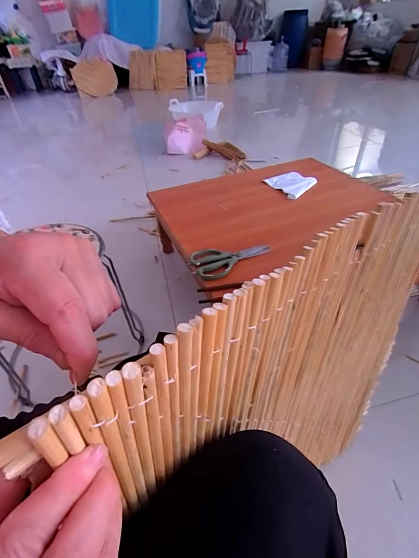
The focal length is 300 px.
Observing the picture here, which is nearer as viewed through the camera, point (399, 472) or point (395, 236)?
point (395, 236)

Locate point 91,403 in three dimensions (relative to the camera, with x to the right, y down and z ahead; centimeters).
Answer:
(-4.8, 5.1, 12.1)

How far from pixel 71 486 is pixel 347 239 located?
214mm

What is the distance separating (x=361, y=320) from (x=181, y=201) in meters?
0.728

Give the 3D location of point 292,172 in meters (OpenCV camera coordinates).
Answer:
(0.289, -0.370, 1.034)

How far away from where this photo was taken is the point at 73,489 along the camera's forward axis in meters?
0.121

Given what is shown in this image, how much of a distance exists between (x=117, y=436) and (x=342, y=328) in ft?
0.830

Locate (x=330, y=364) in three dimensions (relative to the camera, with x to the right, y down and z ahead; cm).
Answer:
(14.1, 10.0, 34.7)

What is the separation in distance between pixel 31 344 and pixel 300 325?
0.186 metres

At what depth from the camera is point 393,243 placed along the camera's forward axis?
288mm

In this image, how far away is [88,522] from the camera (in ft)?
0.370

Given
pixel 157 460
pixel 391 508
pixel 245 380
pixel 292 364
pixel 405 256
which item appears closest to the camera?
pixel 157 460

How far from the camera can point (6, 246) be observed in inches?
6.08

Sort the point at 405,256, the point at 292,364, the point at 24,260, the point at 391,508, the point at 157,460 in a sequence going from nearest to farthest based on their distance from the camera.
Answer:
the point at 24,260 → the point at 157,460 → the point at 292,364 → the point at 405,256 → the point at 391,508

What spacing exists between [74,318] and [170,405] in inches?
2.81

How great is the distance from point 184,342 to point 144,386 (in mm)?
28

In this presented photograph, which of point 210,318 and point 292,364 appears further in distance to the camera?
point 292,364

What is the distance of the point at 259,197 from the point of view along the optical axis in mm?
967

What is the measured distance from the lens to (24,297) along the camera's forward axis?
0.147 m

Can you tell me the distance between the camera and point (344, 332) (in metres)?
0.326

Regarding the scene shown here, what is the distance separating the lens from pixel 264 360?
0.227 meters

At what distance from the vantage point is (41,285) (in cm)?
14.7

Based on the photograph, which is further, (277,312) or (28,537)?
(277,312)
